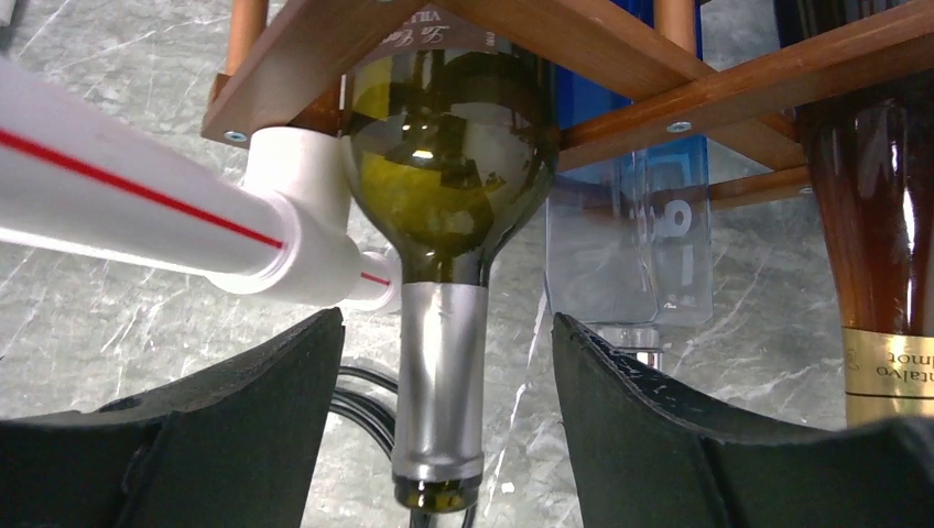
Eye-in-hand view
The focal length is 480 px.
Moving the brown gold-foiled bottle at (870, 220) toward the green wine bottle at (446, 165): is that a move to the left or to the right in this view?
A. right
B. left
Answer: B
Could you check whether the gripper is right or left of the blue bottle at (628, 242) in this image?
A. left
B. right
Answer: A
